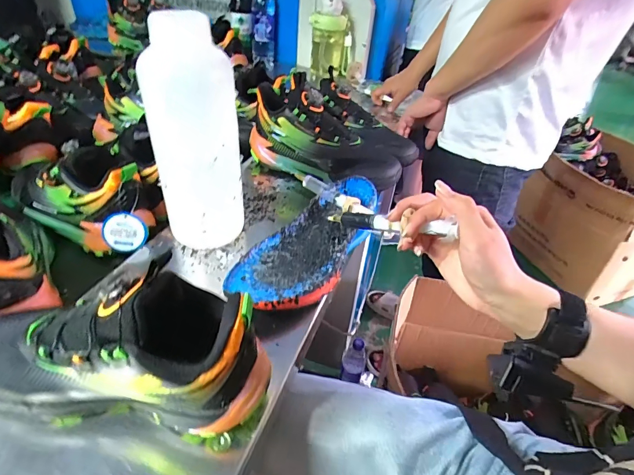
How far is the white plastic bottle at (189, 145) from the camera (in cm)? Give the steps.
Endpoints: (172, 9), (219, 247)
Physical span ≈ 26.7 cm
Span in pixels = √((219 - 172)² + (247 - 9)²) = 243 px
Focal length ≈ 380 px
Distance = focal length × physical span / span in pixels = 380 × 26.7 / 243 = 41.8 cm
